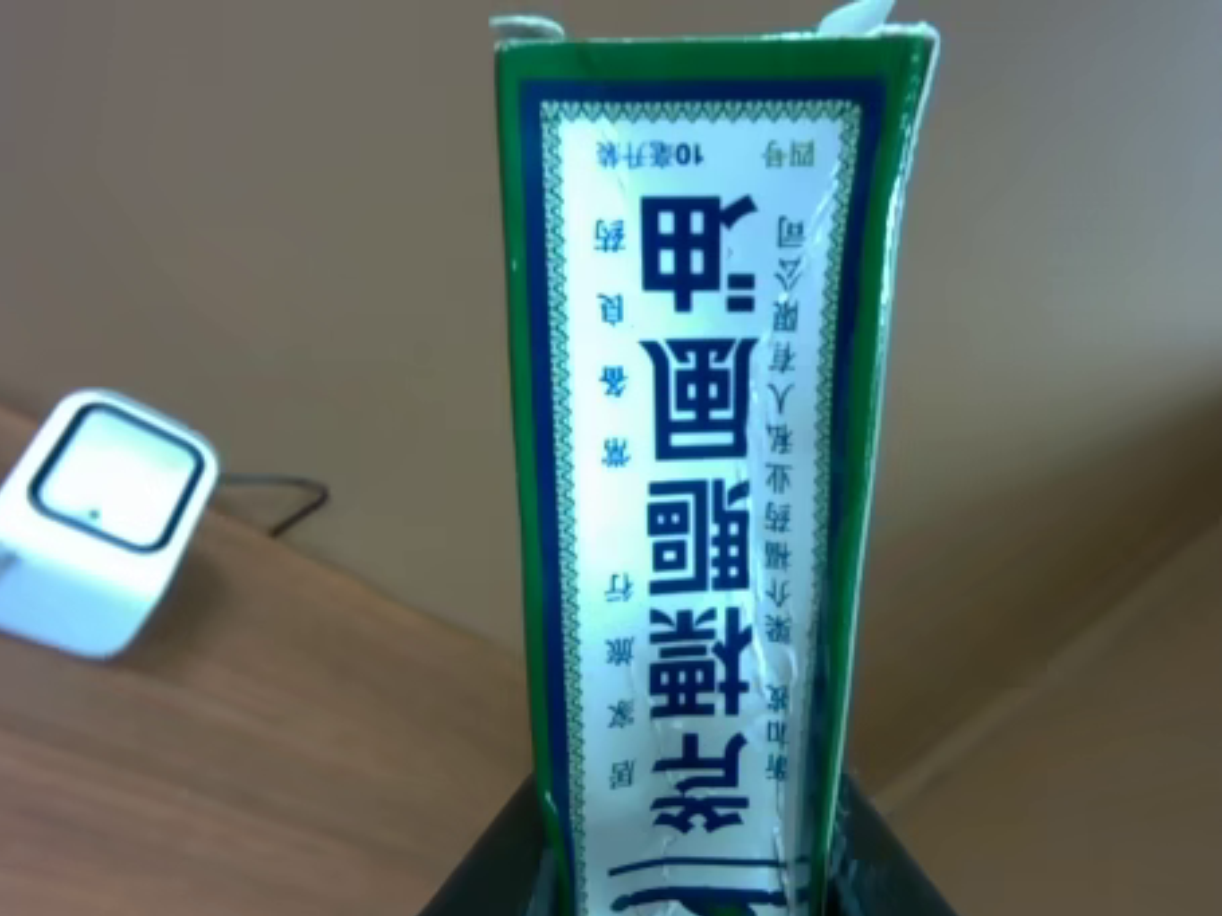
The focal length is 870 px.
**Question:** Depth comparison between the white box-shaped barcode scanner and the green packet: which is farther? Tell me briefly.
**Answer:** the white box-shaped barcode scanner

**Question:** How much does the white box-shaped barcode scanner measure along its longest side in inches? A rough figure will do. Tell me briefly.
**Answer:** Around 6 inches long.

